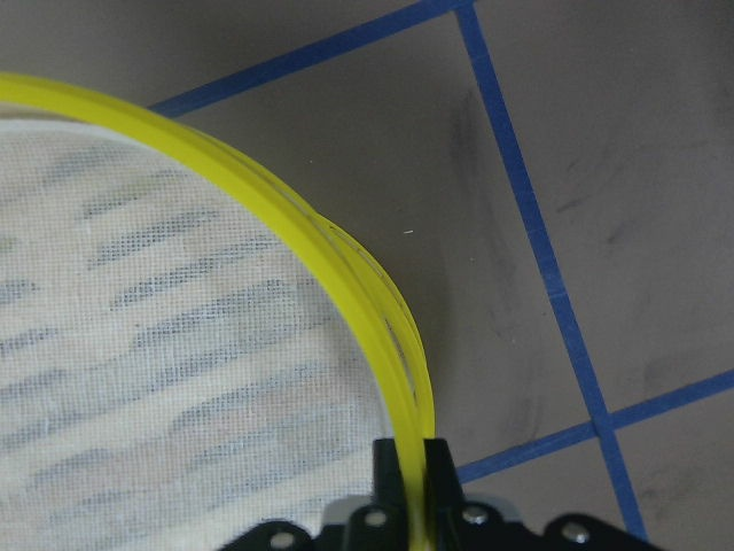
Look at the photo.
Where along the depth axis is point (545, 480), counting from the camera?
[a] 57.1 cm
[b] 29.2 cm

b

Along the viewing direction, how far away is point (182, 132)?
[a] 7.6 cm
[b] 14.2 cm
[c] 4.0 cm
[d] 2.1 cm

b

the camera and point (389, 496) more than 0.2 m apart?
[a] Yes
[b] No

b

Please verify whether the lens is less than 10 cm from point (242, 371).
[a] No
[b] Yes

a

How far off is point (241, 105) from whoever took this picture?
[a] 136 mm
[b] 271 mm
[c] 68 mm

b

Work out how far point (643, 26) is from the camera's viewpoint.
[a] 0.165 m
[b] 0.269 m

b

